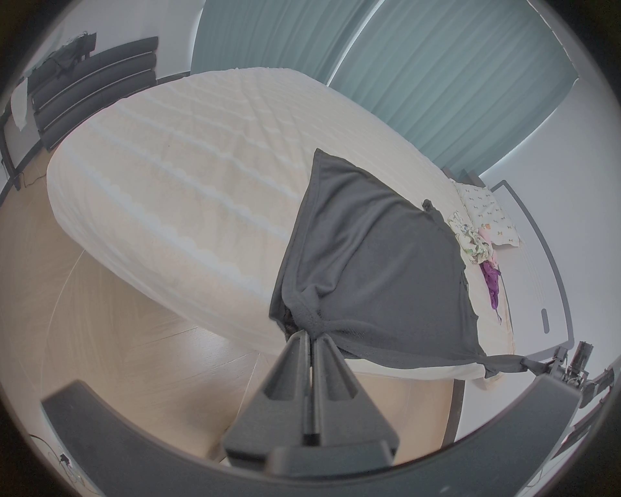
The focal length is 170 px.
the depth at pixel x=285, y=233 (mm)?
223 mm
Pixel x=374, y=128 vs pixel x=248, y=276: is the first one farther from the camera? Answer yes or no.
yes
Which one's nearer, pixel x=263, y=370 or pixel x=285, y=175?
pixel x=285, y=175
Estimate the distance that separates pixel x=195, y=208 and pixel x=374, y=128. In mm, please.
938 mm
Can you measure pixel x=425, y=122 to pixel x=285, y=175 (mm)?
1712 mm
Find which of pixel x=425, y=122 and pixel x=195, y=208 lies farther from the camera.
pixel x=425, y=122
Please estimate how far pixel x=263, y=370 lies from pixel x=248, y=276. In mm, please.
506 mm
